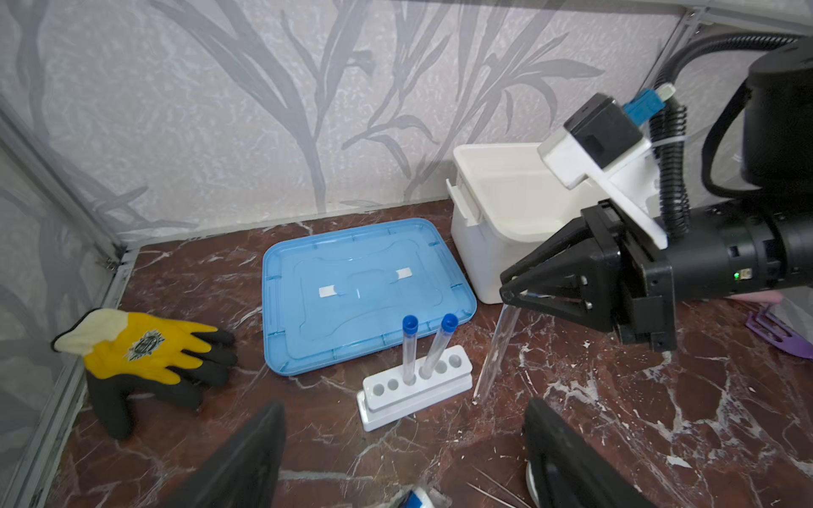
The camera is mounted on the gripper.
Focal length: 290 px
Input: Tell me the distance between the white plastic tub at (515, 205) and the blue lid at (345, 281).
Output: It comes to 384 millimetres.
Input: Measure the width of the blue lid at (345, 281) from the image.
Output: Roughly 341 millimetres.
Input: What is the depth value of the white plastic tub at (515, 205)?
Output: Close to 612 millimetres.
